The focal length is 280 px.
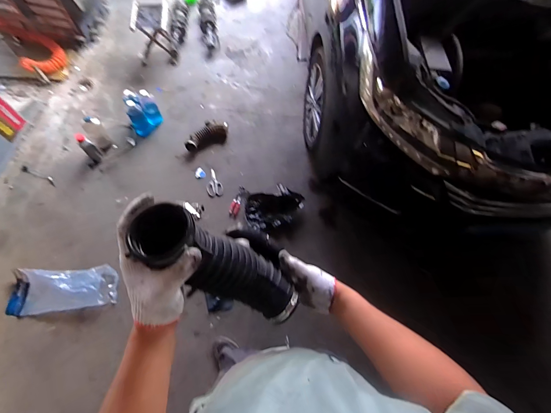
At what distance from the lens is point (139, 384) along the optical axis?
1.178 ft

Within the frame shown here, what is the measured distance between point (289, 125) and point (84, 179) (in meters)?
1.357

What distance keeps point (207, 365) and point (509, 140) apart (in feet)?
5.719

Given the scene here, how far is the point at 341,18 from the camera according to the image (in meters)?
1.217

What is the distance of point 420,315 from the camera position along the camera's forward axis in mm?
1713

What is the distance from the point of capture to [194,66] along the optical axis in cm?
215.9

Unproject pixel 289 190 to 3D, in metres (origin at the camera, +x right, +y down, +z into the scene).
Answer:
(0.086, -0.096, 1.702)

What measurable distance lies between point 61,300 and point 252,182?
3.941 ft

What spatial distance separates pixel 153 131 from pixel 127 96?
0.848 ft

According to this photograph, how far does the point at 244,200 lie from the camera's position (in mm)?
1714

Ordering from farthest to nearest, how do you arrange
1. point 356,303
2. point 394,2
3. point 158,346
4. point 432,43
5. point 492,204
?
point 492,204
point 432,43
point 394,2
point 356,303
point 158,346

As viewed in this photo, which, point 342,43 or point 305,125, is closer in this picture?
point 342,43

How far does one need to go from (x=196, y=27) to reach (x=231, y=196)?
149.0 cm

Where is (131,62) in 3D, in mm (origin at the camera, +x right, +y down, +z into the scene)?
(-1070, -1070, 2099)

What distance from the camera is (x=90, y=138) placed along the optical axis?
1.721 m

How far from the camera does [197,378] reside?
1.422 m

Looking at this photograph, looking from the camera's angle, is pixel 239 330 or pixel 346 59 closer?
pixel 346 59

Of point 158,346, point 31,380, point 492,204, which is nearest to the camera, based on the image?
point 158,346

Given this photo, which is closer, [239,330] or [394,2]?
[394,2]

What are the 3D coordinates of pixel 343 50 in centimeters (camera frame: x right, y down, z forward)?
(30.3, -70.2, 126.5)

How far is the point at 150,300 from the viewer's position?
0.332 m

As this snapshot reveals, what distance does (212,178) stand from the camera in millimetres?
1772

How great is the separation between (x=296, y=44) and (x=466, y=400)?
2550 millimetres
